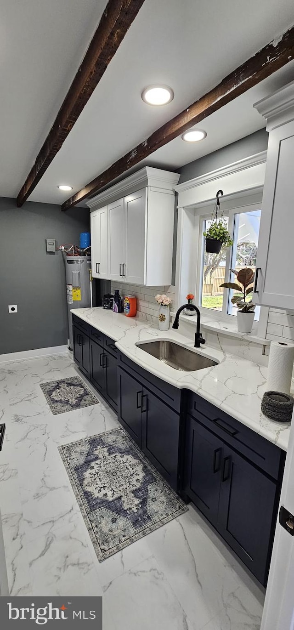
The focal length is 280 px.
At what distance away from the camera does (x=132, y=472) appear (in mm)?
2086

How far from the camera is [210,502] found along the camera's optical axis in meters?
1.57

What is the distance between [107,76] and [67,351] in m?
3.96

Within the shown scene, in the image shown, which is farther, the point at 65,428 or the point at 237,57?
the point at 65,428

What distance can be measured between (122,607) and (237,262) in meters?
2.18

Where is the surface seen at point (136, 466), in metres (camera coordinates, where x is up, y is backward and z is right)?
(-1.16, -2.14, -0.08)

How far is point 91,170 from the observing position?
2.71m

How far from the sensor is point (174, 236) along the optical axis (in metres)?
2.68

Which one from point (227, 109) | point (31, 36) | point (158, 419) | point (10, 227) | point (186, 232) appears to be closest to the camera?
point (31, 36)

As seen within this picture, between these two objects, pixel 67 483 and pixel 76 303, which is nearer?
pixel 67 483

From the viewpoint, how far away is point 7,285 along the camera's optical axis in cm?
411

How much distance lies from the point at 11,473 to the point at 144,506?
1030 millimetres

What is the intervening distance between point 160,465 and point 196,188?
2.16 metres

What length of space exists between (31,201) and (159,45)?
3.45 meters

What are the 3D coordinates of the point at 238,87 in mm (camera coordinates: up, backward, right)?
(1040, -1276, 416)

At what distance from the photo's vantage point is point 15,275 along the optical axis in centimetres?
414

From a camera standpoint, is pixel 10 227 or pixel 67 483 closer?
pixel 67 483

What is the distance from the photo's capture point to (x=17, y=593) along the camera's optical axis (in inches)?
51.9

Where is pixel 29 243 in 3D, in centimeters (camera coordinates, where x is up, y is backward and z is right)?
(106, -416, -175)

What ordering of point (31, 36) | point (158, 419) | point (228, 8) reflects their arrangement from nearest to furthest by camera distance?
point (228, 8) → point (31, 36) → point (158, 419)

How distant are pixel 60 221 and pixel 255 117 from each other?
337cm

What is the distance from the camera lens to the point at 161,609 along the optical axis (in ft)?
4.20

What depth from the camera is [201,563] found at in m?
1.48
